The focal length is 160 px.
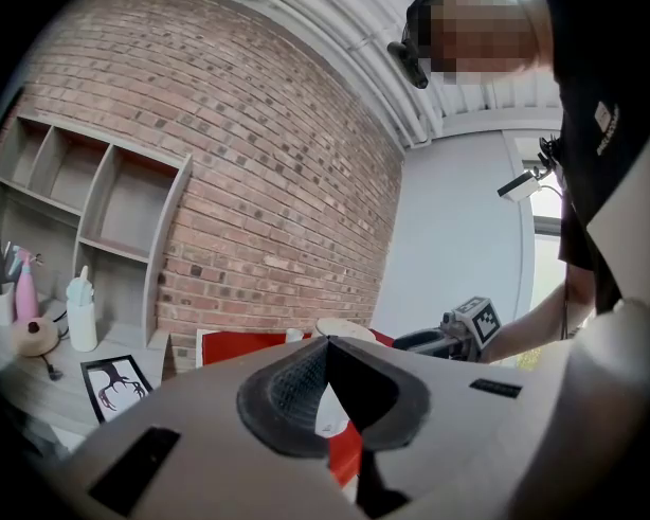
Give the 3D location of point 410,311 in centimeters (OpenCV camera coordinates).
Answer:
(69.3, 42.3, 117.7)

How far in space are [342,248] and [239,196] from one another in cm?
64.6

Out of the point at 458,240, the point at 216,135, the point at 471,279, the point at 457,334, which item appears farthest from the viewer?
the point at 458,240

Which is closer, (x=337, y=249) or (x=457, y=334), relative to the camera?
(x=457, y=334)

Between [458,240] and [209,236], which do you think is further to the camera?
[458,240]

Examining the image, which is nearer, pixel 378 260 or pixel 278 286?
pixel 278 286

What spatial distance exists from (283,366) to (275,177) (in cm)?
75.2

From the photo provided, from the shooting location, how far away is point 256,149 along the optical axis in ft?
1.89

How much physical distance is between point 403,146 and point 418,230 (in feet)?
3.46

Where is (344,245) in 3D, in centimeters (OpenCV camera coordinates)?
(12.5, -9.5, 100.4)

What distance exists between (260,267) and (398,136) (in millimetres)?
1900

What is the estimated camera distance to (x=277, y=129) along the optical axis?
0.61 meters

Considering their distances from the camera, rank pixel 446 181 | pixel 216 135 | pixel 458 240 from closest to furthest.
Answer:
pixel 216 135 → pixel 458 240 → pixel 446 181

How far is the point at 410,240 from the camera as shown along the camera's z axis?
1315 mm

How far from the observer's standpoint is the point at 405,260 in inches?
51.46

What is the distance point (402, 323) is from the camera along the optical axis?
1.19m

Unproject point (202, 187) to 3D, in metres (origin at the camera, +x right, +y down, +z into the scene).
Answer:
(-0.449, -0.266, 0.472)

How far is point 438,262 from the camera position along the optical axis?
1.11 m

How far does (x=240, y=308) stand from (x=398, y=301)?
118.6 cm

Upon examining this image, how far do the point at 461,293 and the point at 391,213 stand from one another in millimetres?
888

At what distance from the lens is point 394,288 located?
1.32 m

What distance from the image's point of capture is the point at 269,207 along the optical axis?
0.66 m

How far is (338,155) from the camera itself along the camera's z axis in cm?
87.6
